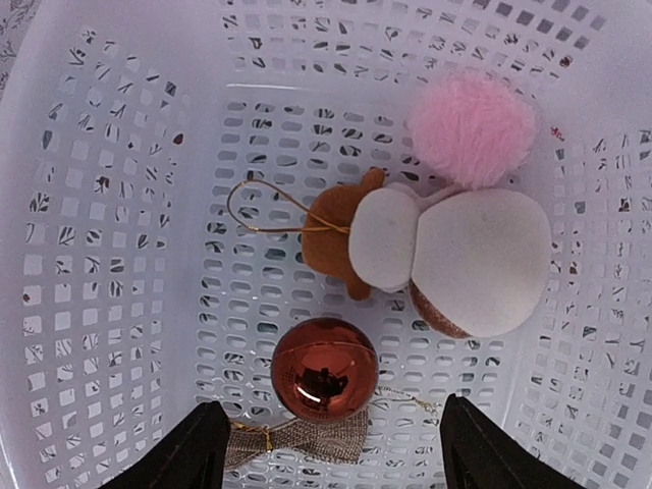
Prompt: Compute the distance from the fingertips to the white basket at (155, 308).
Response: 4.2 inches

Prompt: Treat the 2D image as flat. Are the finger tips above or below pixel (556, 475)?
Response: Above

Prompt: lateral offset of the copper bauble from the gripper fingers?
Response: Left by 0.1 inches

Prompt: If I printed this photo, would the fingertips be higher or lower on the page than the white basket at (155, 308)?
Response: Lower

